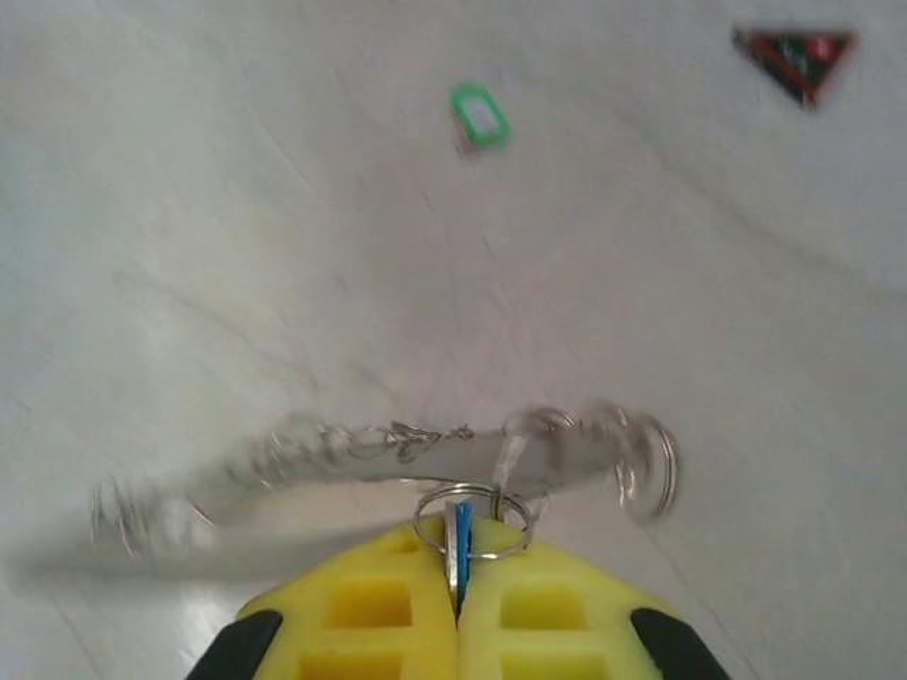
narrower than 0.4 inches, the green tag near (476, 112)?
no
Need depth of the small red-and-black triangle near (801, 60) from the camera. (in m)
0.300 meters
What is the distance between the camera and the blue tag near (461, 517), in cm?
8.6 centimeters
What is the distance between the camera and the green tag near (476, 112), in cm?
30.6 centimeters
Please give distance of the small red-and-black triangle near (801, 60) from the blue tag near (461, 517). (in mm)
339 millimeters
